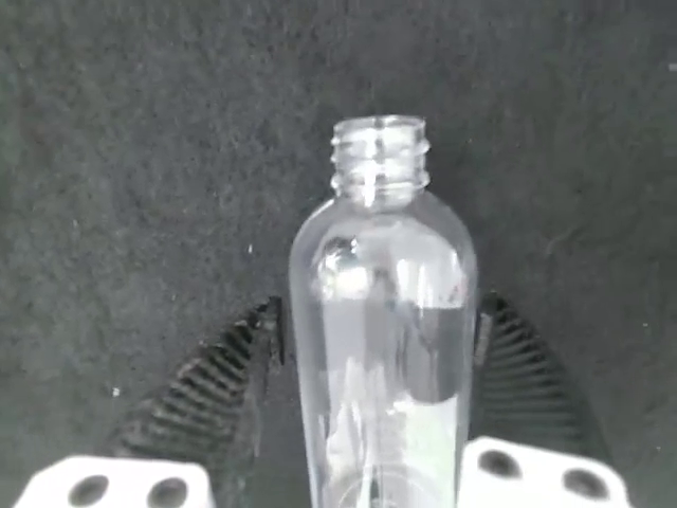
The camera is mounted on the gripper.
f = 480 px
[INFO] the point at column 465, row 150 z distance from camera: 0.117 m
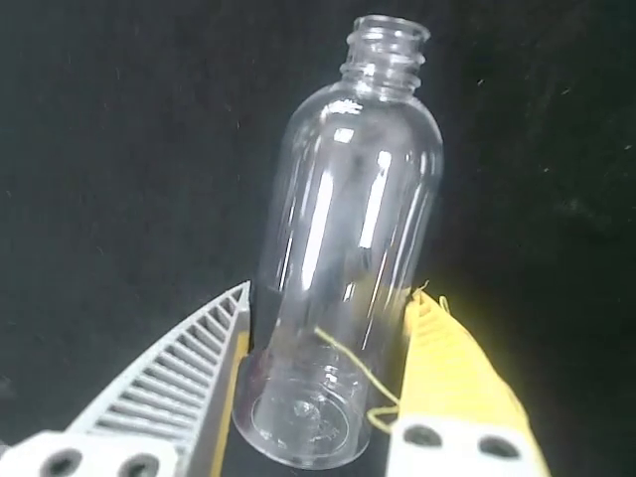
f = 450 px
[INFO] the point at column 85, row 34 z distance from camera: 0.204 m
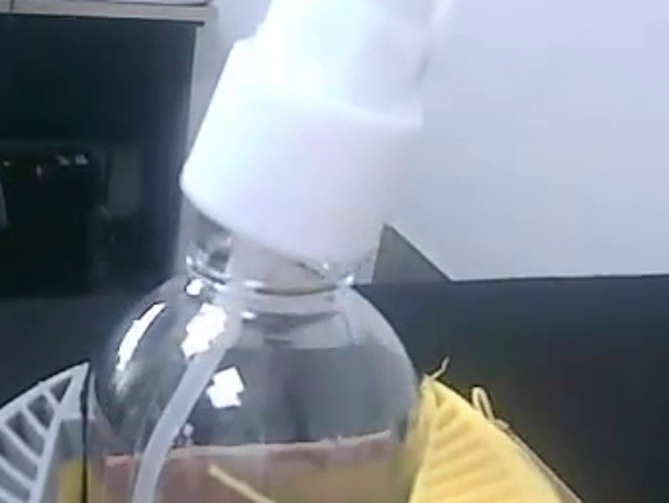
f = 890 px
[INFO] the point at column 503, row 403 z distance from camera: 0.472 m
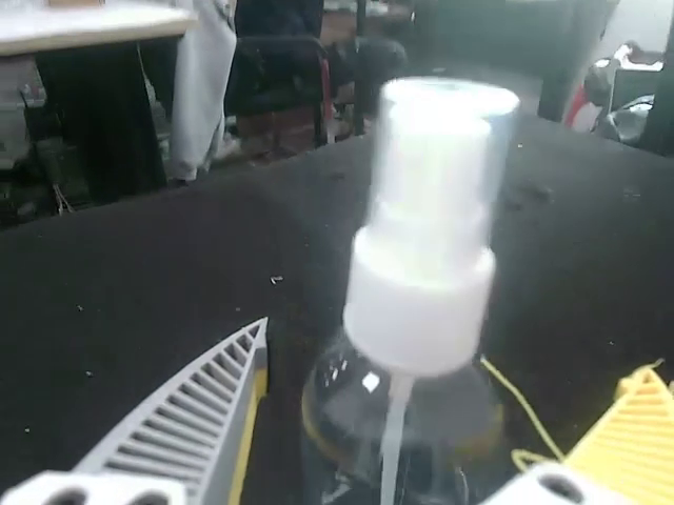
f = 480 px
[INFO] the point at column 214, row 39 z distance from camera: 1.562 m
